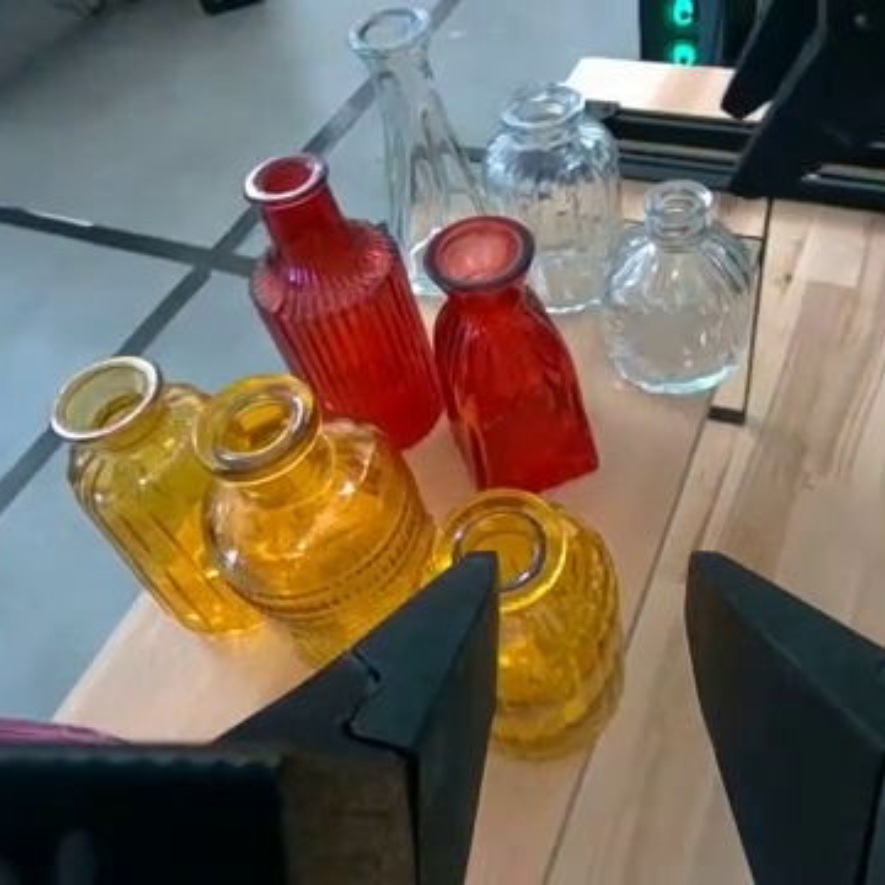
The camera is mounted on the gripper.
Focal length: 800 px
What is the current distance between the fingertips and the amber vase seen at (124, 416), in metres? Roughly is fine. 0.19 m, roughly.
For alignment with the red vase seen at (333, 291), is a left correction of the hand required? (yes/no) Yes
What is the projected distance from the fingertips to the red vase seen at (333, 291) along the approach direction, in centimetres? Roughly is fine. Roughly 19 cm.
